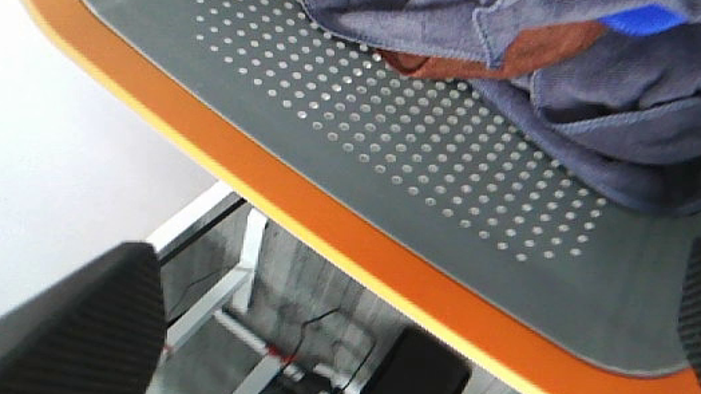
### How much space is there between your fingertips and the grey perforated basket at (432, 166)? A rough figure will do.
23 cm.

